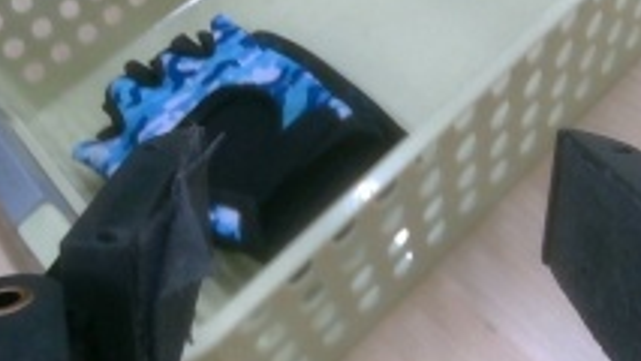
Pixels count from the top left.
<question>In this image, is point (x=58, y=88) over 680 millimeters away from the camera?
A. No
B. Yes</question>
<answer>A</answer>
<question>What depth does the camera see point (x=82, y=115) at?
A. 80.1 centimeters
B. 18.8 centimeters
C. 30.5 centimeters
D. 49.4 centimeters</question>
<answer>C</answer>
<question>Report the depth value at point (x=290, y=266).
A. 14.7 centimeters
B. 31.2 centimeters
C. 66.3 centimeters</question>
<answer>A</answer>
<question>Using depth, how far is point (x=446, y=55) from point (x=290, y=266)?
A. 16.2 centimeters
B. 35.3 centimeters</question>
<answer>A</answer>
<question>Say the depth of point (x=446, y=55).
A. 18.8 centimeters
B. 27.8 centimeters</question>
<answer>B</answer>
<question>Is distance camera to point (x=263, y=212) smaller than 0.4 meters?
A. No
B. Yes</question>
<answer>B</answer>
